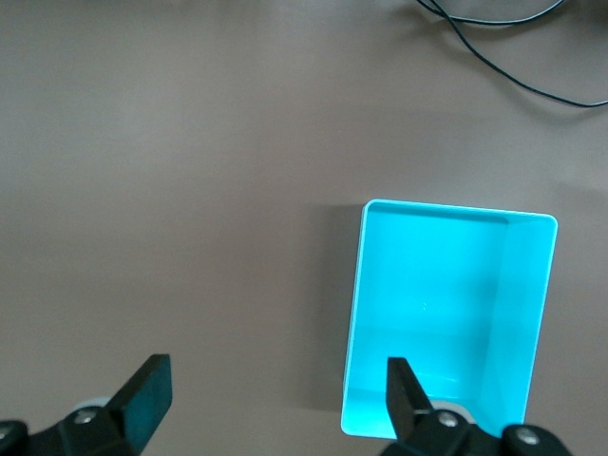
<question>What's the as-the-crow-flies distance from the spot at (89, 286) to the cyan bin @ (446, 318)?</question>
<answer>22.4in.</answer>
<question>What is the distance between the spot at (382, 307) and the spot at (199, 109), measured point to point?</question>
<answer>16.2in.</answer>
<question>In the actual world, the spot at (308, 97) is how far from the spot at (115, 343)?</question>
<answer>19.6in.</answer>
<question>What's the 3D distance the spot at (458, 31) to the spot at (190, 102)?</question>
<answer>15.8in.</answer>
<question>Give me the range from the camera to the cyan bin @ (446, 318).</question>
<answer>22.6in.</answer>
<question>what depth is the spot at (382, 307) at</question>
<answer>22.6in.</answer>
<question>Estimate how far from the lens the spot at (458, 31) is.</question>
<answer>20.4in.</answer>
